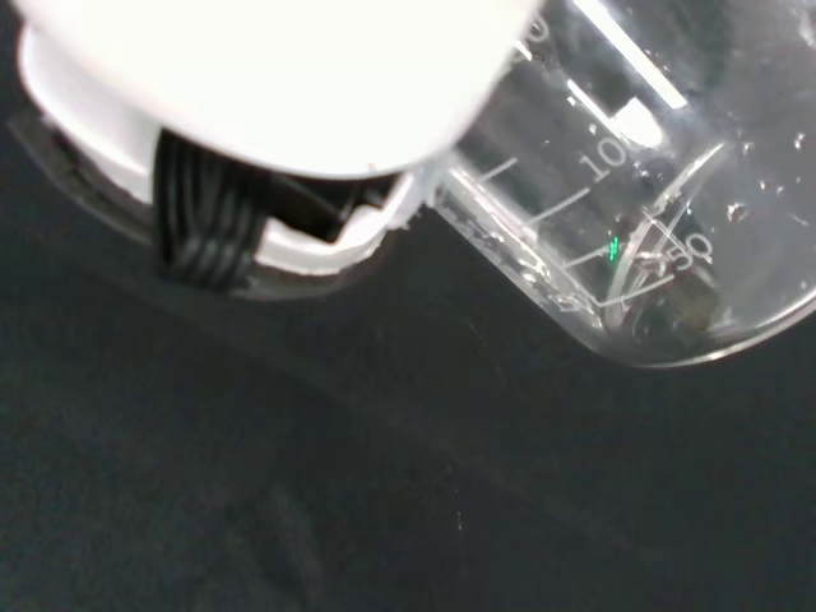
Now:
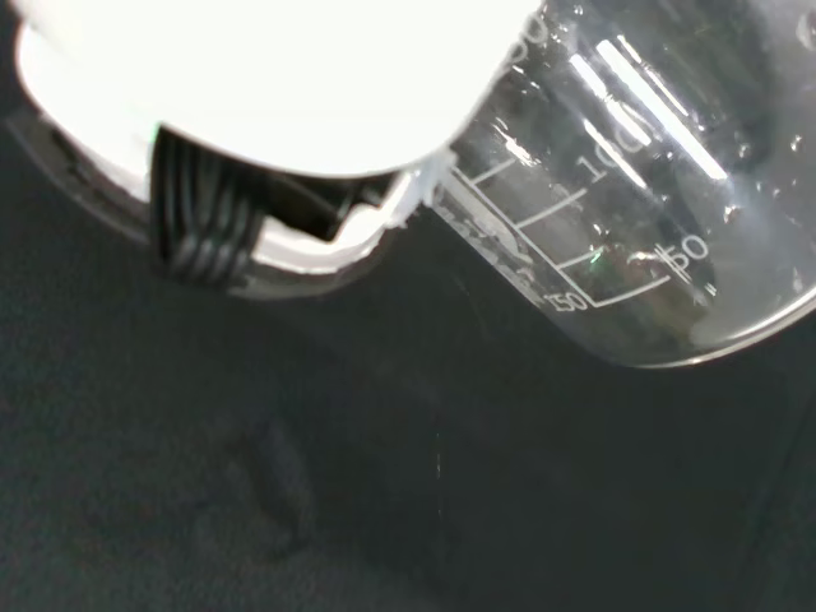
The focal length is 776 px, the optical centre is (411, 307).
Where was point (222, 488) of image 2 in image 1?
[222, 560]
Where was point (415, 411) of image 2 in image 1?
[429, 464]
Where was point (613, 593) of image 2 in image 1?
out of view
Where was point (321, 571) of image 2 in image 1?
out of view
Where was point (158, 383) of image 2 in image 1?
[149, 446]
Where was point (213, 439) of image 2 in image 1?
[210, 505]
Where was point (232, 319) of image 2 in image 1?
[226, 374]
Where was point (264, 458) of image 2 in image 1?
[267, 524]
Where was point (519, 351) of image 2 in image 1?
[539, 394]
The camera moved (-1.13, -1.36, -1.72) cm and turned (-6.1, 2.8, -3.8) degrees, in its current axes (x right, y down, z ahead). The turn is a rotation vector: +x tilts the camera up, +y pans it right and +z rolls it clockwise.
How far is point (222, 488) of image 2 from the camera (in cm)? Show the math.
Match in image 1: (222, 560)
Lens distortion: small
Without the rotation = (222, 560) rotated by (6.1, -2.8, 3.8) degrees = (174, 460)
Disparity in x = 174 − 222 = -48 px
Pixels from centre = 174 − 411 = -237 px
Depth = (focal length × move right − pixels from centre × move ahead) / disparity = (776 × (-1.13) − (-237) × (-1.72)) / (-48) = (-876.88 − 407.64) / (-48) = -1284.52 / (-48) = 26.8 cm
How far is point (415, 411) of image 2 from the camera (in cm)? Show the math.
Match in image 1: (429, 464)
Lens distortion: small
Without the rotation = (429, 464) rotated by (6.1, -2.8, 3.8) degrees = (384, 379)
Disparity in y = 379 − 411 = -32 px
Pixels from centre = 379 − 307 = 72 px
Depth = (focal length × move down − pixels from centre × move ahead) / disparity = (776 × (-1.36) − 72 × (-1.72)) / (-32) = (-1055.36 − (-123.84)) / (-32) = -931.52 / (-32) = 29.1 cm
